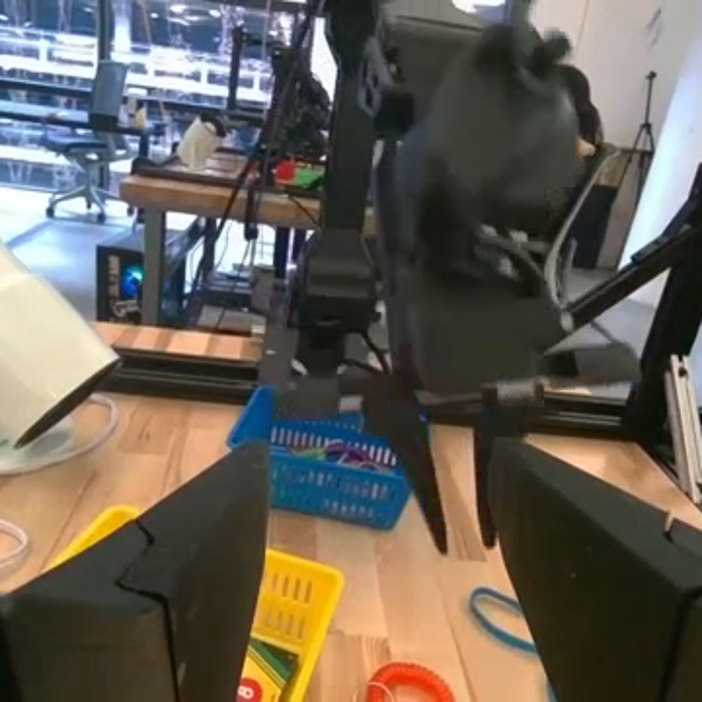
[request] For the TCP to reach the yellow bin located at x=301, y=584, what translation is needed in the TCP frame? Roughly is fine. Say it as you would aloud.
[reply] left: three centimetres, down: nineteen centimetres, forward: twenty centimetres
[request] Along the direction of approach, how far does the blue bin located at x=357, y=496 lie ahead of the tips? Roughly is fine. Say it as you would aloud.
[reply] thirty-two centimetres
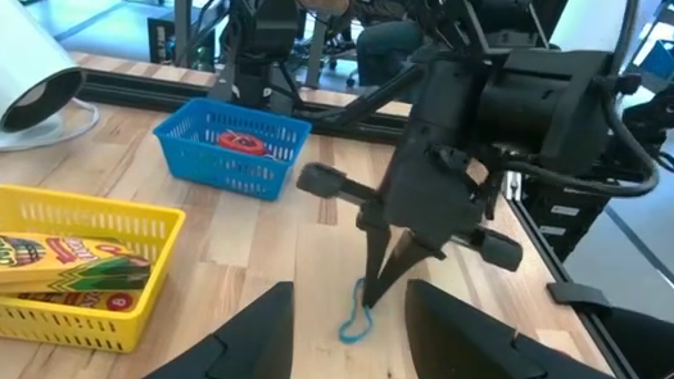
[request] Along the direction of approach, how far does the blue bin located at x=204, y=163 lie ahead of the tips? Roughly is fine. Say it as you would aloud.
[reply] thirty-five centimetres
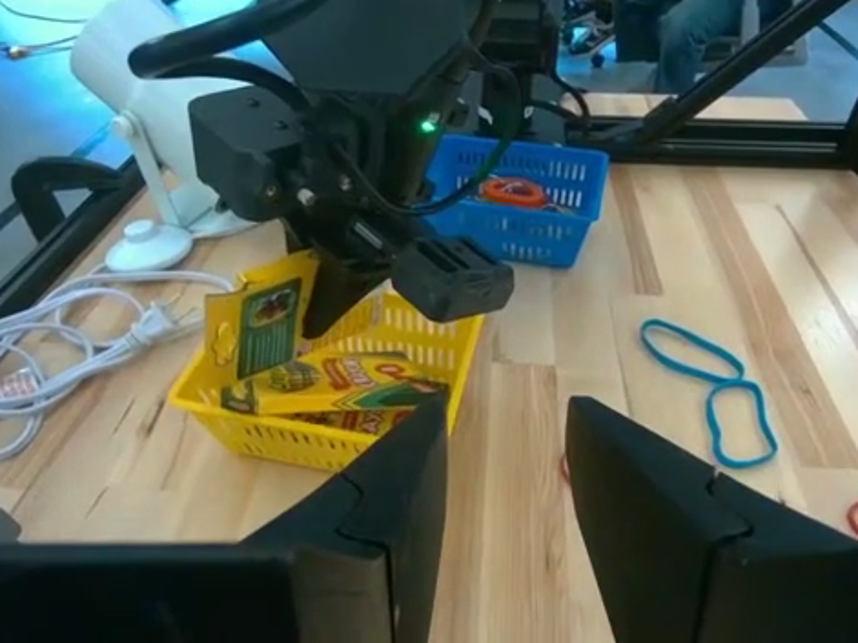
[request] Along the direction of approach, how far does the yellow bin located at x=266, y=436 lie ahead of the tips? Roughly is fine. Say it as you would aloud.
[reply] eighteen centimetres
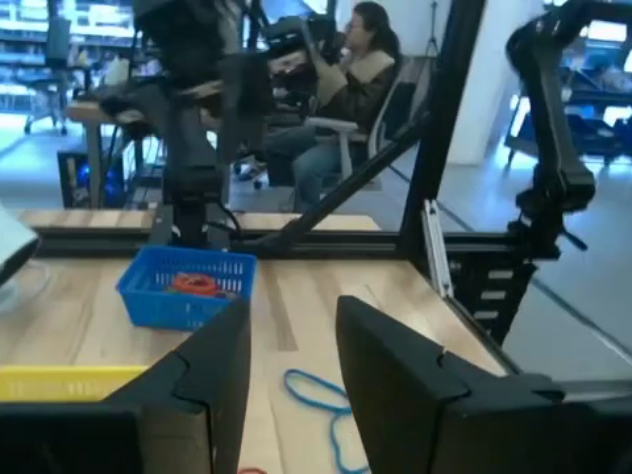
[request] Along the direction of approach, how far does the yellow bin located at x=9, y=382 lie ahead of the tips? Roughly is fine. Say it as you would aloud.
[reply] twenty centimetres
